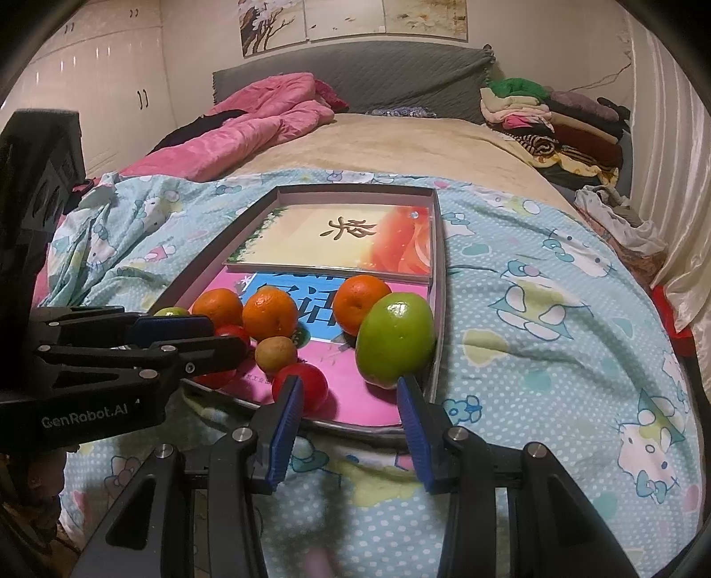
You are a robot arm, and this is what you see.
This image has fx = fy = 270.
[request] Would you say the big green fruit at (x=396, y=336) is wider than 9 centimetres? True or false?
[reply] false
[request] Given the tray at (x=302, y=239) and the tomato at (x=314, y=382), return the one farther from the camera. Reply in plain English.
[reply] That's the tray.
